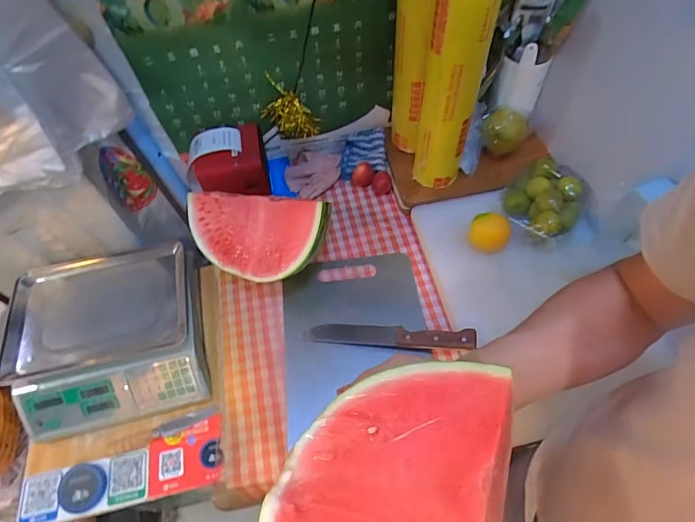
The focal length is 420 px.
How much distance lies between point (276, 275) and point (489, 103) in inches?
20.50

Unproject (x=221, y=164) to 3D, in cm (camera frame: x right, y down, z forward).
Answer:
(-22.6, -17.2, 76.1)

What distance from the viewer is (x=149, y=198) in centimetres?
93.8

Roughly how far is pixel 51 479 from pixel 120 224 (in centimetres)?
48.5

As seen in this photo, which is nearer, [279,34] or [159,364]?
[279,34]

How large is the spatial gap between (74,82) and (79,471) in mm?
648

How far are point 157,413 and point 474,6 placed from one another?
826 mm

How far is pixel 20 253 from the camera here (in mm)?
826

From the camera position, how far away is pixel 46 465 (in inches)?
30.36

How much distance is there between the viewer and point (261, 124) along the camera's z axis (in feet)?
2.72

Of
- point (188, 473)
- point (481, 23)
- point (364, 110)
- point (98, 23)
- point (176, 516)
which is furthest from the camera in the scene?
point (176, 516)

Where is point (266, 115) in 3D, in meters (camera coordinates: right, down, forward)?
(-0.154, -0.274, 0.803)

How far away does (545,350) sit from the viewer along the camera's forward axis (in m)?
0.40

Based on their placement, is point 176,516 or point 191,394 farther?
point 176,516

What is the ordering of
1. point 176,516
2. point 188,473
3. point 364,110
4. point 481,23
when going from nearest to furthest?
point 481,23
point 188,473
point 364,110
point 176,516

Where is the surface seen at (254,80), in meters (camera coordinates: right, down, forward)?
(-0.166, -0.323, 0.759)

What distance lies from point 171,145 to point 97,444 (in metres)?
0.58

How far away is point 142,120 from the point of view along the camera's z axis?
788 mm

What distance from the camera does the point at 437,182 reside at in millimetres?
804

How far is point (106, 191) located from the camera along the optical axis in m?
0.81

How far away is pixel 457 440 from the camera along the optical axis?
287mm

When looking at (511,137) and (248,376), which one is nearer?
(248,376)

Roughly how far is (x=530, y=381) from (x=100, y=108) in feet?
2.11
